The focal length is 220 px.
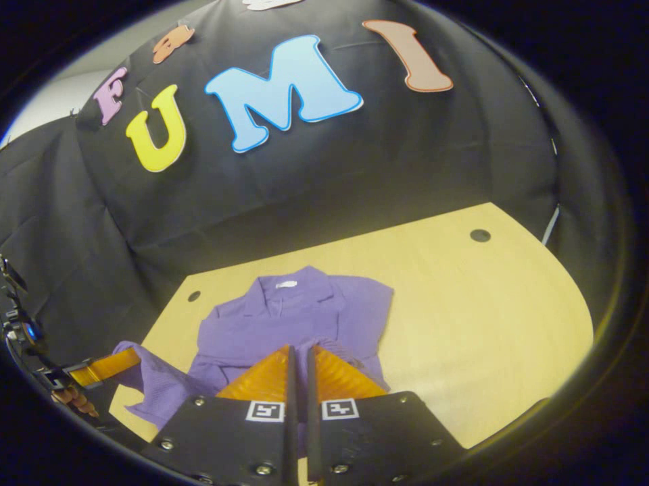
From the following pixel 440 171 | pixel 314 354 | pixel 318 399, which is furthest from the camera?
pixel 440 171

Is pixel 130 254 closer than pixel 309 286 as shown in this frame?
No

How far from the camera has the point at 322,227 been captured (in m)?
0.599

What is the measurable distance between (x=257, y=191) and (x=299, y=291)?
31.8 centimetres

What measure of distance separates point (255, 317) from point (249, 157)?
0.440m

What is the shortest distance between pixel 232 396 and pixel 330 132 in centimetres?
52.2

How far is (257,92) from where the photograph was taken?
0.384 metres

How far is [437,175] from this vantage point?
1.579 ft

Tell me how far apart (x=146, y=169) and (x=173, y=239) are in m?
0.326

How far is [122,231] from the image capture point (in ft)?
2.319

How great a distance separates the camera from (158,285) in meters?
0.877

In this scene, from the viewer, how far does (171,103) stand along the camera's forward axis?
0.400m

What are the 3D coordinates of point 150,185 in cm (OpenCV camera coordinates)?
(-60.9, -24.1, 56.4)

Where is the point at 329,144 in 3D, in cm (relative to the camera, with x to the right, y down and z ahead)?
(1.7, -25.9, 45.5)

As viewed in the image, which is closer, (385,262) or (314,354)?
(314,354)

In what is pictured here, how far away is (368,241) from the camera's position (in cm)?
56.0

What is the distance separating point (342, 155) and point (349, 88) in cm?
19.0

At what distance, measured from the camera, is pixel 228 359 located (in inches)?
12.06

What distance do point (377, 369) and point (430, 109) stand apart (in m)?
0.598

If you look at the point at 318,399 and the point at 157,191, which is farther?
the point at 157,191

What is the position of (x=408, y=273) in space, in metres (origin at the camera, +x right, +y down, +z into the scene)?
(0.171, 0.067, 0.413)

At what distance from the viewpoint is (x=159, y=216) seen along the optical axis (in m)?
0.634

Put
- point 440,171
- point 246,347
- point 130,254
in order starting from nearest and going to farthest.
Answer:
point 246,347, point 440,171, point 130,254
